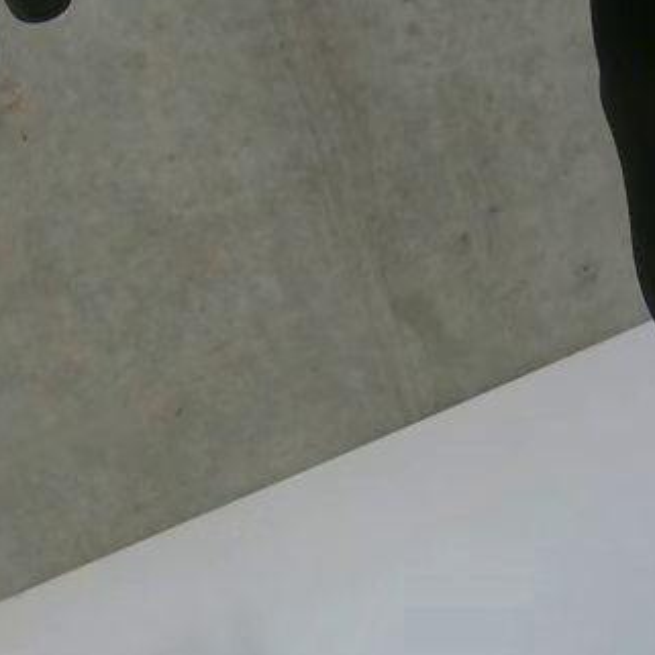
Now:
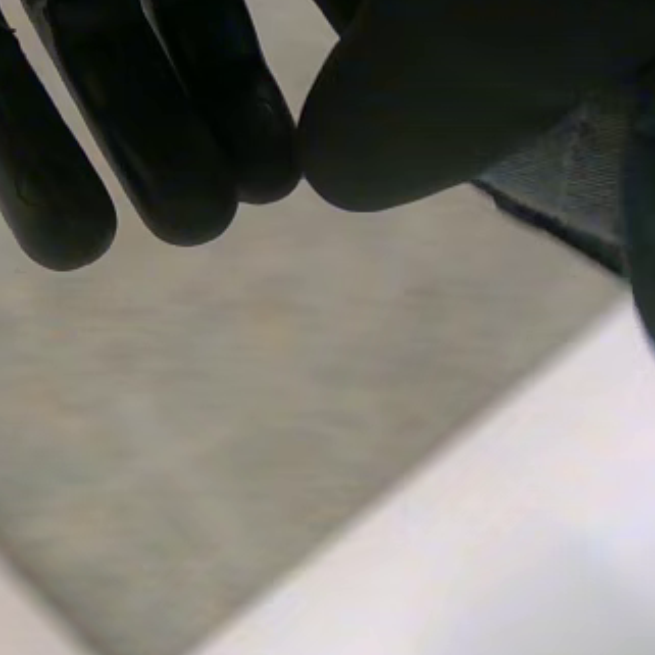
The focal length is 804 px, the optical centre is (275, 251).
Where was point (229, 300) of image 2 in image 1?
[27, 371]
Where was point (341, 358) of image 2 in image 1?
[100, 440]
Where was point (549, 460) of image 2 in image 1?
[224, 564]
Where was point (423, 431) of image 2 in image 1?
[144, 513]
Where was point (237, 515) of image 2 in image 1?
out of view
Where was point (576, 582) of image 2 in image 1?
out of view
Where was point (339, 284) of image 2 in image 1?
[117, 384]
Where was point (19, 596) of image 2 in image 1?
out of view
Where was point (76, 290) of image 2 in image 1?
out of view
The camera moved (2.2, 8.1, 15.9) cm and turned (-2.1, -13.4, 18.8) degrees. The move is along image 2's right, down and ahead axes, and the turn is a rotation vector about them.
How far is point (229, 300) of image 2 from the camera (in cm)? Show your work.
Match in image 1: (27, 371)
Lens distortion: small
Without the rotation = (27, 371) rotated by (2.1, 13.4, -18.8) degrees = (264, 378)
Disparity in y = 378 − 300 = 78 px
Pixels from centre = 378 − 251 = 127 px
Depth = (focal length × move down − pixels from centre × move ahead) ÷ disparity = (804 × 8.1 − 127 × 15.9) ÷ 78 = (6512.4 − 2019.3) ÷ 78 = 4493.1 ÷ 78 = 57.6 cm
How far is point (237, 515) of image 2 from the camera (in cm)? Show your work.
Match in image 1: out of view, so can't triangulate
Depth ≈ 58.7 cm
